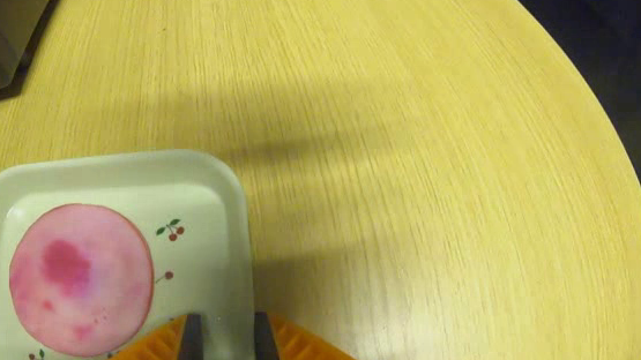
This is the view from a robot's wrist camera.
> Tell me how far into the scene the pale square plate at 118,186 sits, measured from the camera. In centimetres, please. Just the number.
17.6
> Please tell me the depth of the spot at pixel 378,152 as seen from the camera. In centimetres, please. Just the number.
19.8
> I'm trying to figure out if the spot at pixel 31,322 or the spot at pixel 23,98 is closer to the camera. Which?
spot at pixel 31,322
